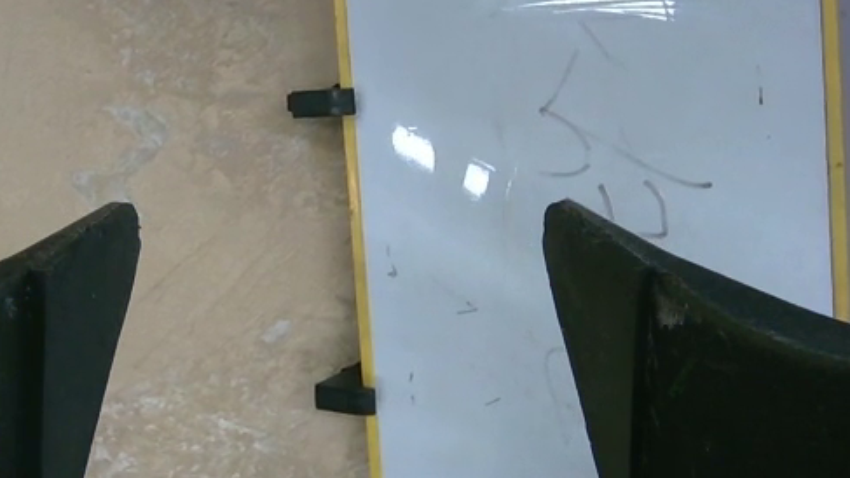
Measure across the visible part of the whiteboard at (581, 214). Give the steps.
True span ≈ 21.2 cm
Edge pixels: (353, 232), (846, 195)
Apparent span = √((846 − 353)² + (232 − 195)²) = 494 px
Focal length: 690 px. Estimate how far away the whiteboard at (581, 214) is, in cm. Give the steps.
Depth = focal length × true span / apparent span = 690 × 21.2 / 494 = 29.6 cm
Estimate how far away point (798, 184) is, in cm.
28.2
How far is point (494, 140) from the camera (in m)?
0.318
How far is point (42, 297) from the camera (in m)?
0.103
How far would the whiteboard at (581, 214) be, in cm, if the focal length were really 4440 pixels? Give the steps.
Depth = focal length × true span / apparent span = 4440 × 21.2 / 494 = 190.5 cm
